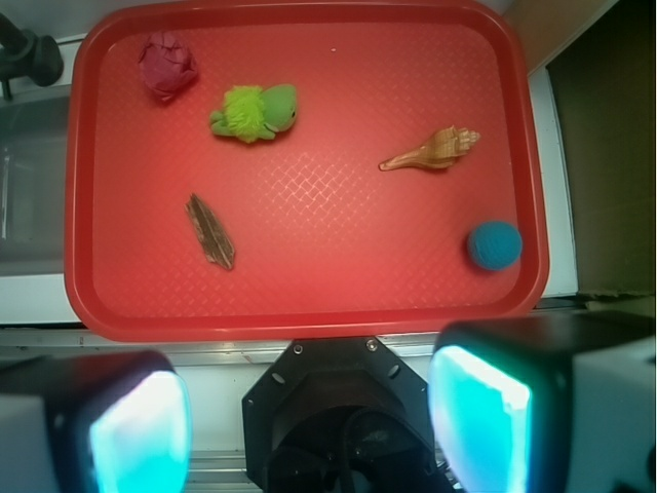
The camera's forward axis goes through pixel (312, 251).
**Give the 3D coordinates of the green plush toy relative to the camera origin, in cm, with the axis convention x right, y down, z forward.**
(-4.4, -10.7, 25.8)

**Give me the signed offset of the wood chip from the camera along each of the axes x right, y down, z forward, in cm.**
(-8.3, -1.5, 27.8)

